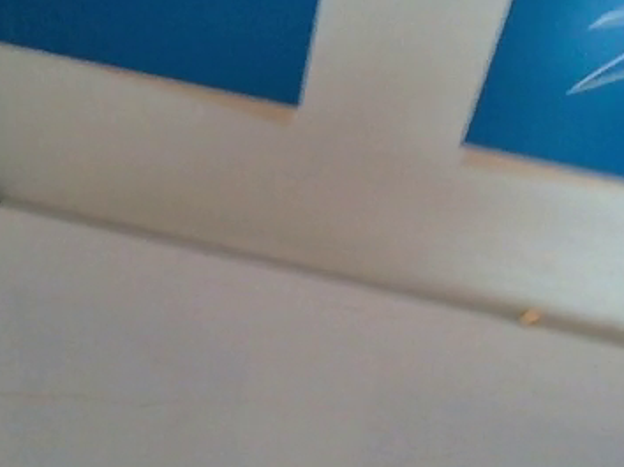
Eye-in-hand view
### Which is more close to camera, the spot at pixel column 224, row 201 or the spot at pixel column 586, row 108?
The spot at pixel column 586, row 108 is nearer the lens.

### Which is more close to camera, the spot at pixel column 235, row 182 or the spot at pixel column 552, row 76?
The spot at pixel column 552, row 76 is nearer the lens.

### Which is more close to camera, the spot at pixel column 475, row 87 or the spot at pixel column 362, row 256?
The spot at pixel column 475, row 87 is nearer the lens.

